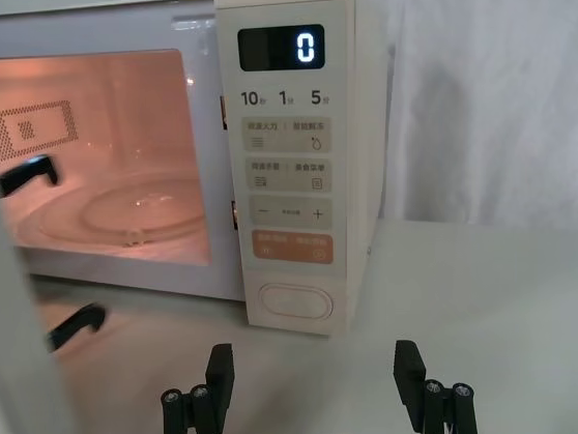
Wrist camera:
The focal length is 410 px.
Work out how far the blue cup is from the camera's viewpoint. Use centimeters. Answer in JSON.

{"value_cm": null}

Would the surface at [190, 323] be farther from the viewpoint than the surface at [541, 239]? Answer in JSON.

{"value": false}

From the camera, how far is the control panel, in centimeters? Answer in JSON.

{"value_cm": 26.3}

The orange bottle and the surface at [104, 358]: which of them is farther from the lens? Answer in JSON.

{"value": null}

